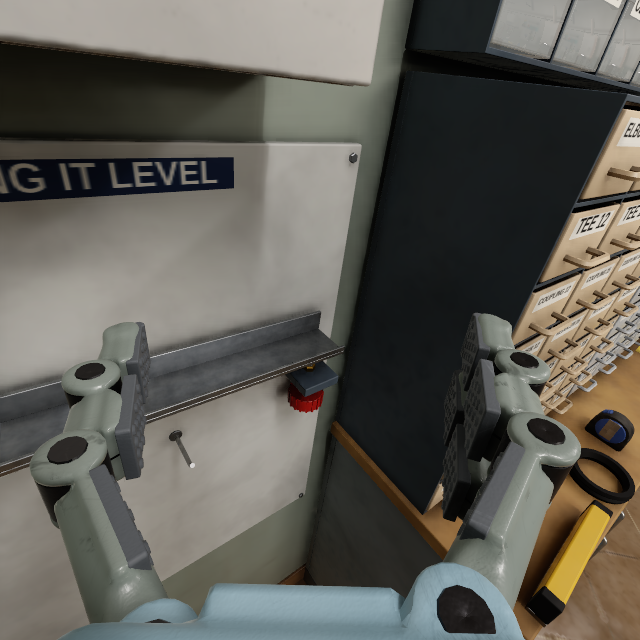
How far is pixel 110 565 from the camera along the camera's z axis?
2.60 inches

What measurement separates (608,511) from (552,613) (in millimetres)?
214

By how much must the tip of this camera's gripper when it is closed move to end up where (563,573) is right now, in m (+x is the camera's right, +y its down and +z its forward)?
(0.341, 0.337, 0.372)

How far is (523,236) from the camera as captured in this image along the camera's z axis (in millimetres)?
379

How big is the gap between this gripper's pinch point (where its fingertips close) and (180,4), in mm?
175

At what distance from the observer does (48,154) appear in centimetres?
28.4

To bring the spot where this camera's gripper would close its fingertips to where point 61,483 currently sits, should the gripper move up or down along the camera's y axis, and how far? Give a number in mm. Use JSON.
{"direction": "down", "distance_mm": 22}

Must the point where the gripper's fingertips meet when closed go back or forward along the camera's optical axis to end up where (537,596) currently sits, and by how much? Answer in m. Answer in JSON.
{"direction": "forward", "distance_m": 0.354}

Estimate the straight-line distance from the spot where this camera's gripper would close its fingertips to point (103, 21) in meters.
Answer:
0.170

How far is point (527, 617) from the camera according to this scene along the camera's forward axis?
0.513 metres

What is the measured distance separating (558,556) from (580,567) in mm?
35

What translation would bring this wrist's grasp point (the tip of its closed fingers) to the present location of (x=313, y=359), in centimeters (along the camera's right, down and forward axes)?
(-0.3, 3.9, 34.7)

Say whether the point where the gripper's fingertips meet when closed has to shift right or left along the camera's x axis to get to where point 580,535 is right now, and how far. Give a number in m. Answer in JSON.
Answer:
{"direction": "right", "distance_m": 0.399}

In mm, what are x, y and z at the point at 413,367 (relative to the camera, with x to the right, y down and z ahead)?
(137, 70, 550)

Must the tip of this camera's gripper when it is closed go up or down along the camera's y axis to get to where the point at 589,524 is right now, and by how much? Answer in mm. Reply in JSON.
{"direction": "down", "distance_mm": 306}

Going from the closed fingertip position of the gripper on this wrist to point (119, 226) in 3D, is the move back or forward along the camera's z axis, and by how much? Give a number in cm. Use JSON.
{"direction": "forward", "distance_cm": 19.4}

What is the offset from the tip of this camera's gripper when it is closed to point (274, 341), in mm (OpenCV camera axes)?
(-58, 17, 374)

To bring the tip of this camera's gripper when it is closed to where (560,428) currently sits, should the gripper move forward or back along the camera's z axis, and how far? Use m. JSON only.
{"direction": "back", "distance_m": 0.059}

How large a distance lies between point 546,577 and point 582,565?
0.176ft

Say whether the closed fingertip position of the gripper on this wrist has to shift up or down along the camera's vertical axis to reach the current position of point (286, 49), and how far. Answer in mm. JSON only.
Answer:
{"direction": "up", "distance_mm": 168}
